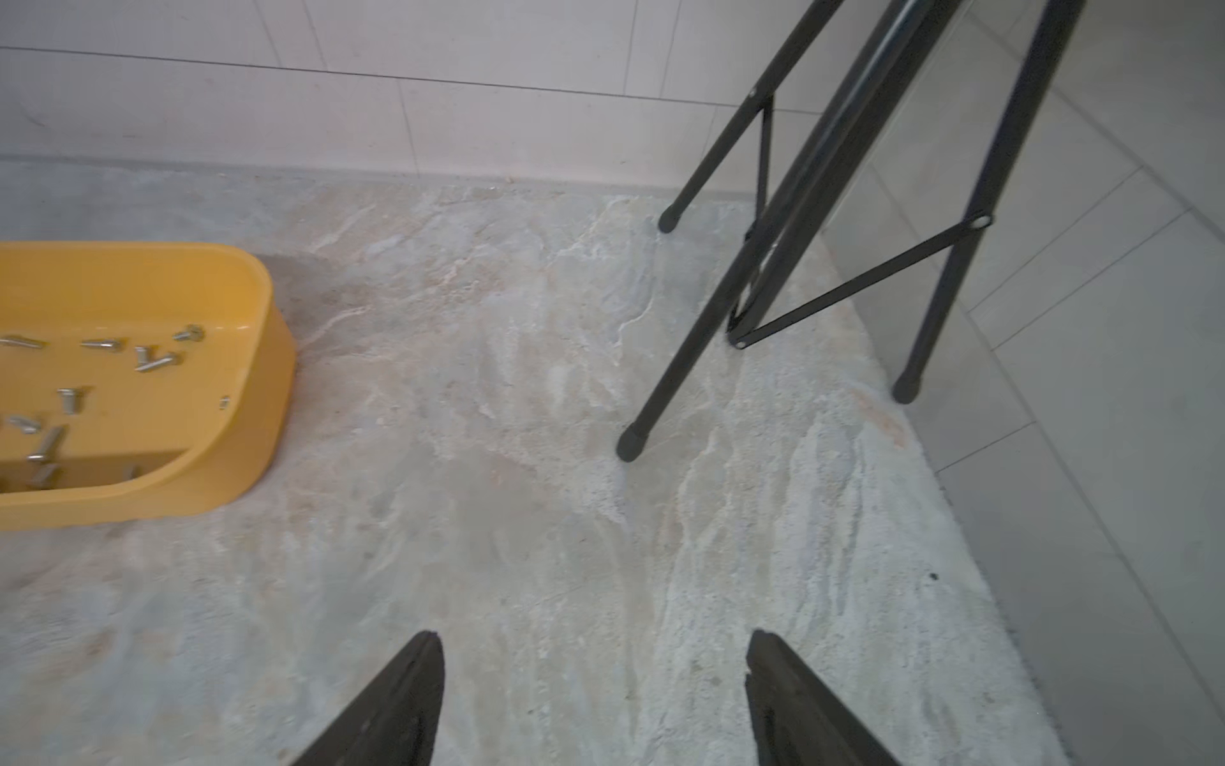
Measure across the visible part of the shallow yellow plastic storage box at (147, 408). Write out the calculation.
Real size ≈ 17.1 cm
Edges: (147, 243), (147, 517)
Size in the image = 517 - 243 = 274 px
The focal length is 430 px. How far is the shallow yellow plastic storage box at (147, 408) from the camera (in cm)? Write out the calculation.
Distance = focal length · real size / size in the image = 430 · 17.1 / 274 = 26.8 cm
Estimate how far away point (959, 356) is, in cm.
36.7
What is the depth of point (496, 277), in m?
0.389
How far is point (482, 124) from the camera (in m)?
0.438
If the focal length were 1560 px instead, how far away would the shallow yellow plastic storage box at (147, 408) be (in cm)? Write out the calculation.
Distance = focal length · real size / size in the image = 1560 · 17.1 / 274 = 97.4 cm
